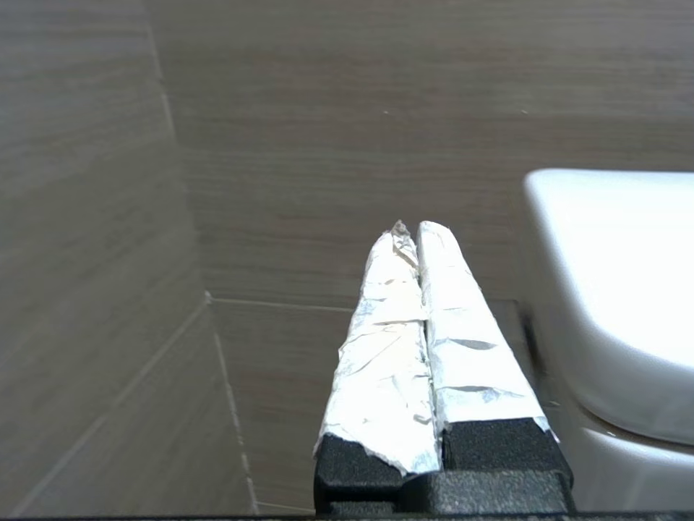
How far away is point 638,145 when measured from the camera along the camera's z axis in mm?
337

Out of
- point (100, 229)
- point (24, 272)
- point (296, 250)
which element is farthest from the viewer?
point (296, 250)

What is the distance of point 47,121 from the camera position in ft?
0.940

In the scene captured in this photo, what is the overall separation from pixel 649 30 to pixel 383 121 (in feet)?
0.623

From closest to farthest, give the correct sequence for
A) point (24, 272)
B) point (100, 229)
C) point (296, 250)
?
point (24, 272)
point (100, 229)
point (296, 250)

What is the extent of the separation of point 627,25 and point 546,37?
0.169ft

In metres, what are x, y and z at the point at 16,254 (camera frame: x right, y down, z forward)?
(-0.186, -0.003, 0.277)

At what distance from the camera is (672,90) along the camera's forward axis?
0.318m

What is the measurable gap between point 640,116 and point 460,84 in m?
0.131

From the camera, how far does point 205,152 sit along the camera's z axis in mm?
406

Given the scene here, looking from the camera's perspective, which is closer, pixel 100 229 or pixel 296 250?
pixel 100 229

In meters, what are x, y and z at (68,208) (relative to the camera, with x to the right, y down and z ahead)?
(-0.177, -0.033, 0.310)

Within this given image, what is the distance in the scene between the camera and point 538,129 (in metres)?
0.347

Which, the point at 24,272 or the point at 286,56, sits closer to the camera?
the point at 24,272

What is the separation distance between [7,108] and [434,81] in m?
0.266

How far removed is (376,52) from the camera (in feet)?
1.138

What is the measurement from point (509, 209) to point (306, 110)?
0.589 feet

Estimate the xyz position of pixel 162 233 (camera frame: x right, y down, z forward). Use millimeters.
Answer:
(-154, -23, 407)

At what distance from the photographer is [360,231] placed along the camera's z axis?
16.22 inches

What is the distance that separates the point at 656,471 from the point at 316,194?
324mm

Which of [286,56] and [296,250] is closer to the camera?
[286,56]

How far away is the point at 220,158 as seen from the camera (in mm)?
406

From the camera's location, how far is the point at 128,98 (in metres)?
0.350
